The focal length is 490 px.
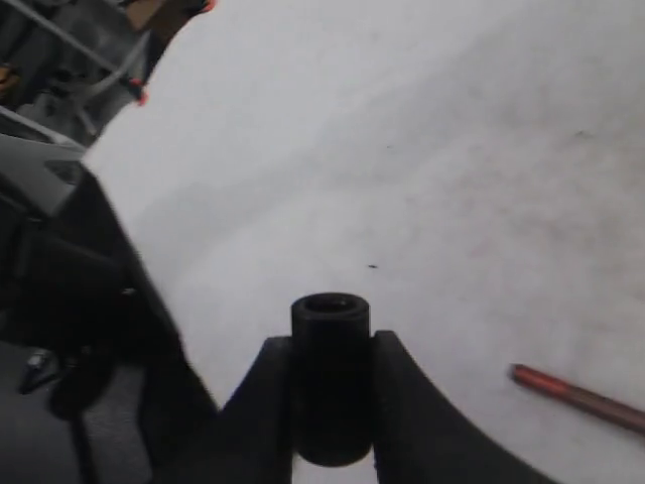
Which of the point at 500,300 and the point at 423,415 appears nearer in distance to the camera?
the point at 423,415

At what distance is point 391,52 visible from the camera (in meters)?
0.379

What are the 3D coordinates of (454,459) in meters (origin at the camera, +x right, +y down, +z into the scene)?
(0.018, 0.033, 0.069)

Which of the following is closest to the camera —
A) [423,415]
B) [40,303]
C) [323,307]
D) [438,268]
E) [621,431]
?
[423,415]

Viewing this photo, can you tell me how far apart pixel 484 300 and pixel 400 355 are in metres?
0.161

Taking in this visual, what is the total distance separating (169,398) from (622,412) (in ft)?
0.958

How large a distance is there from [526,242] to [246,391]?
0.203m

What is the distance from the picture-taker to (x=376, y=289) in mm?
293

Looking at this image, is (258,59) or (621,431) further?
(258,59)

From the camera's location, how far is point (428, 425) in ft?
0.257

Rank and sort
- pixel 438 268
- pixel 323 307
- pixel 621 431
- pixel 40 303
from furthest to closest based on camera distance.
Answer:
pixel 40 303 > pixel 438 268 > pixel 621 431 > pixel 323 307

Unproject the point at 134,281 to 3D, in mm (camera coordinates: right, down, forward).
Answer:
(-179, 57, 464)

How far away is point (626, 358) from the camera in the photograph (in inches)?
8.19

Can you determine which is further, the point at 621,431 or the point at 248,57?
the point at 248,57

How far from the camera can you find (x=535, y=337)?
22.9cm

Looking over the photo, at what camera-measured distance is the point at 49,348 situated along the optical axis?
456 mm

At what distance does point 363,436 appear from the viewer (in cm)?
10.6

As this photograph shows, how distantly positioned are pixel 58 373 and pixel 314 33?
0.390 metres

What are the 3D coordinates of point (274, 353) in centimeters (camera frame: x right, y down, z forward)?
(-1.1, 2.8, 10.5)

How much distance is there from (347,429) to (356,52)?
352 millimetres

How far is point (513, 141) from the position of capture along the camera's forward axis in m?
0.285

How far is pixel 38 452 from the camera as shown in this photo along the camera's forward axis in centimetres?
43.0

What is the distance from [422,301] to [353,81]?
20.1 centimetres
